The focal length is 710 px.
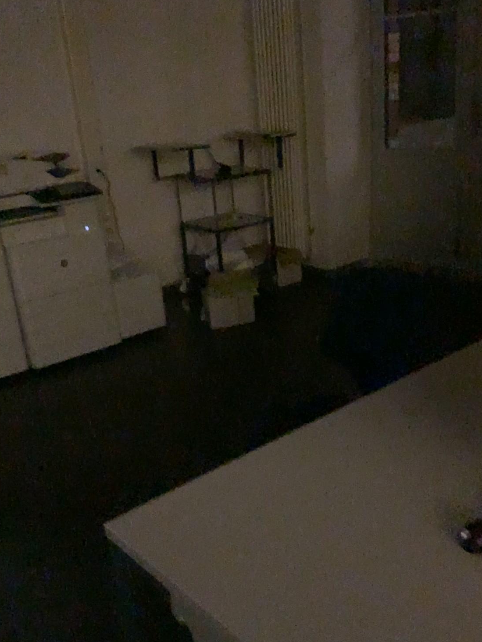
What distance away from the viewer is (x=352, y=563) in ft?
3.77

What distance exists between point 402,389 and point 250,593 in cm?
82

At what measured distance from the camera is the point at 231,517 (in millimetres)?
1300

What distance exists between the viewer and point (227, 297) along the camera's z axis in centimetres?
465

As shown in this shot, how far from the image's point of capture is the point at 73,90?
472 cm

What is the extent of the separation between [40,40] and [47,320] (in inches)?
71.0

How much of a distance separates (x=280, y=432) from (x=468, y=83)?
3.25 m

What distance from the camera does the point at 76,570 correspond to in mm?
2333

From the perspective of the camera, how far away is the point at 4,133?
4.46 meters

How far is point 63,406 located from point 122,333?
3.11 ft

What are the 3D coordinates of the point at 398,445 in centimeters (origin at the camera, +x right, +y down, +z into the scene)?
(34, 27, 150)

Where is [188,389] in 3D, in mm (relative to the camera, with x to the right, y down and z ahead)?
(-271, 354, 3636)

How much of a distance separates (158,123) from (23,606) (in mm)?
3674

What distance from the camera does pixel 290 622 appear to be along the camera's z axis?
1036 mm

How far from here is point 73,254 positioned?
410 cm

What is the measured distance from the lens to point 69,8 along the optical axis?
460cm

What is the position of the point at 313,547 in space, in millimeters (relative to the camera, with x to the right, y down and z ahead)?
(124, 389, 1198)
